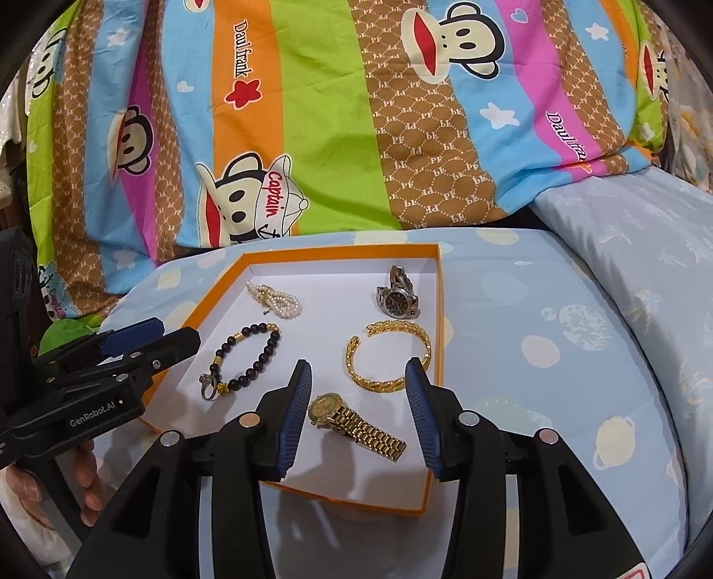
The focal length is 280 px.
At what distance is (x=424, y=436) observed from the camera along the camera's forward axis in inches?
3.26

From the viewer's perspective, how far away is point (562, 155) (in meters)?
0.29

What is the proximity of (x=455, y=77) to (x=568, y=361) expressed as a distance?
1.488ft

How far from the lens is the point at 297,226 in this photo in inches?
15.42

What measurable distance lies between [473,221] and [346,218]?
17.9cm

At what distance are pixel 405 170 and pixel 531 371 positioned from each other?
0.32 m

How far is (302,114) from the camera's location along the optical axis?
367 mm

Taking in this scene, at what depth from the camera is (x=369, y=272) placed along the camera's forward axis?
26.4 cm

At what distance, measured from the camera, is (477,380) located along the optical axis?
0.16 m

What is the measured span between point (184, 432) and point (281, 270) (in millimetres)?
189

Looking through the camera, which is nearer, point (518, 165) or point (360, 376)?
point (360, 376)

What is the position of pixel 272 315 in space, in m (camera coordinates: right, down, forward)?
(-0.078, 0.014, 0.243)

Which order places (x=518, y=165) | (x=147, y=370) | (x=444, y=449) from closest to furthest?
(x=444, y=449) → (x=147, y=370) → (x=518, y=165)

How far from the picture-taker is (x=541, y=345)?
164 millimetres

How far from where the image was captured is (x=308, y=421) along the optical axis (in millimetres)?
159

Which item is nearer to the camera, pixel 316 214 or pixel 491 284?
pixel 491 284

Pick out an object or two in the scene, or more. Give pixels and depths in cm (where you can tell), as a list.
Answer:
- orange box (434,312)
- gold watch (352,423): 14.4 cm

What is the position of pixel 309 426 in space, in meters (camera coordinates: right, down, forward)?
(-0.030, 0.078, 0.155)
